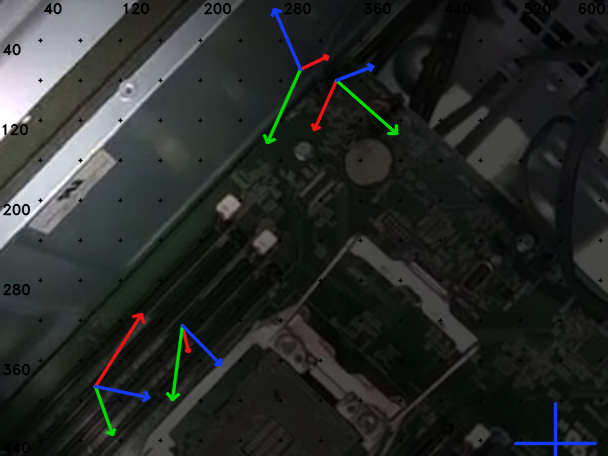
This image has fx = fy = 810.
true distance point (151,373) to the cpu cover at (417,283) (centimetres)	11.7
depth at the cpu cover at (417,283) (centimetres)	33.7
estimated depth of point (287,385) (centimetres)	32.9
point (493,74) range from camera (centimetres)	36.6
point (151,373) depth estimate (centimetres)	33.1
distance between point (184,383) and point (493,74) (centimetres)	19.2
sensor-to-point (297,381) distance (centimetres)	32.8
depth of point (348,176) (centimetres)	33.9
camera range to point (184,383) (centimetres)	33.3
